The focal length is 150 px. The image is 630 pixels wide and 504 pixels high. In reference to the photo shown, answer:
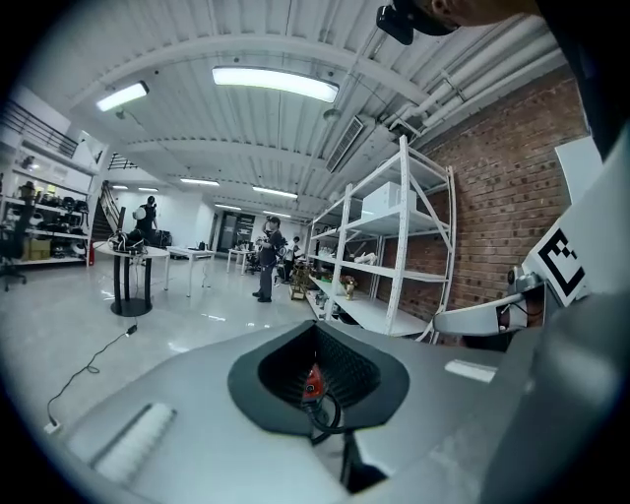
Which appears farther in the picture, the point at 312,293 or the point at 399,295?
the point at 312,293

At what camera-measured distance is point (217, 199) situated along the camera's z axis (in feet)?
15.321

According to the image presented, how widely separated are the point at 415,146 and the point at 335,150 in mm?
1169

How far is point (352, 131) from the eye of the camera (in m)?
1.553

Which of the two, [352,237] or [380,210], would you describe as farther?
[352,237]

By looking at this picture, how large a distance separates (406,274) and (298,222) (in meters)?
4.729

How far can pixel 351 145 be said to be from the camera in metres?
1.864

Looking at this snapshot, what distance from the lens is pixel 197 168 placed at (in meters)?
3.175

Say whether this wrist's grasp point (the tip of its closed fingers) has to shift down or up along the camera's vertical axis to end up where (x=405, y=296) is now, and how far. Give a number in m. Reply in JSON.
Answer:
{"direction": "down", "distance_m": 0.458}

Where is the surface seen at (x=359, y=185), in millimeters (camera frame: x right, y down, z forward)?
(484, -690, 1489)

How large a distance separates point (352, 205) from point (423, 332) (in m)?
1.721

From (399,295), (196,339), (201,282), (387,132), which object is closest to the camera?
(399,295)

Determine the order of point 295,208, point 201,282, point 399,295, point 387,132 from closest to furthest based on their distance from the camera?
point 399,295
point 387,132
point 201,282
point 295,208

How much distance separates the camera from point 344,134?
1711 mm

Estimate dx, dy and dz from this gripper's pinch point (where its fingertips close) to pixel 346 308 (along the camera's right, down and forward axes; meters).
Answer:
(0.290, 0.505, 1.235)

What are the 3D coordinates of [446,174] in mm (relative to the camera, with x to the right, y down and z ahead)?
(1148, -656, 966)

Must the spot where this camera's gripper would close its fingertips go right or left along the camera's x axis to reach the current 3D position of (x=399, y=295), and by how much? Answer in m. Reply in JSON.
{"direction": "right", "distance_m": 0.487}

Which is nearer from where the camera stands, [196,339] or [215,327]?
[196,339]

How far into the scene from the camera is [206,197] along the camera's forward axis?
14.576ft

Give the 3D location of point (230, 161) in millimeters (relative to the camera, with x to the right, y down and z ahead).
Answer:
(-1974, -2082, 2960)

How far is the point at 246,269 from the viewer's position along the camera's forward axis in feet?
17.233

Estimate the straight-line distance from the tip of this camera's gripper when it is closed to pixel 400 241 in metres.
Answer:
0.881

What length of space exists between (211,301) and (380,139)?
337.0 centimetres

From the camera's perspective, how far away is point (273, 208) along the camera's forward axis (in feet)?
16.762

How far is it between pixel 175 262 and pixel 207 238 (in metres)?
1.328

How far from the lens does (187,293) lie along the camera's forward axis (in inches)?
77.97

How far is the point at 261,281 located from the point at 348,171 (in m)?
2.542
